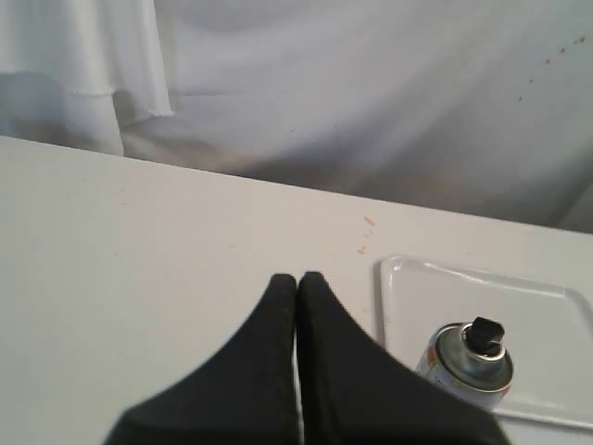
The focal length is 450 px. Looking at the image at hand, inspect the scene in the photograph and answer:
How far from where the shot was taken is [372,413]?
6.2cm

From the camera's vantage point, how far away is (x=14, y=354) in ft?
1.40

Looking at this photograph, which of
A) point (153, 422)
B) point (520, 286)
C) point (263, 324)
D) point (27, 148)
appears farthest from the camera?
point (27, 148)

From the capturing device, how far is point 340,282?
548mm

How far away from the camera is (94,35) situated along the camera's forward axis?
26.11 inches

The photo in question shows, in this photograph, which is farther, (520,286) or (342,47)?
(342,47)

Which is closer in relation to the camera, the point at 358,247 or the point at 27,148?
the point at 358,247

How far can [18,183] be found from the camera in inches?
24.09

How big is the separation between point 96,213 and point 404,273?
397 millimetres

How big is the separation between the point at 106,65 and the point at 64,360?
1.494 ft

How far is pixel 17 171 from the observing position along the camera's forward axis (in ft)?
2.07

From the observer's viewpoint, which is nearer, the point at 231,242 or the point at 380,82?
the point at 231,242

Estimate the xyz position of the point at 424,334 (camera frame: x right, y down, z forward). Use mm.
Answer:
(142, 145, 503)

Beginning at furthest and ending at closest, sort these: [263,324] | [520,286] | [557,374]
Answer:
[520,286]
[557,374]
[263,324]

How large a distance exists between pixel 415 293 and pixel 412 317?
1.51 inches

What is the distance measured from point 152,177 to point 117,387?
0.32m

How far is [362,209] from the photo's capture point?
2.192 feet

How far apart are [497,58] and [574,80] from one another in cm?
13.0

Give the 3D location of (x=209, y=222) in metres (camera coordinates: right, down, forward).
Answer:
(-0.112, 0.028, 0.600)

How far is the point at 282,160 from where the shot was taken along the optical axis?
0.82 m

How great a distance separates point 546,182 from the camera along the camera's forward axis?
2.688 feet

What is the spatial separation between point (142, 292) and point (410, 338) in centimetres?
29.6

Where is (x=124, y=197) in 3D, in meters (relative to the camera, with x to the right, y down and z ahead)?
(-0.230, -0.005, 0.617)
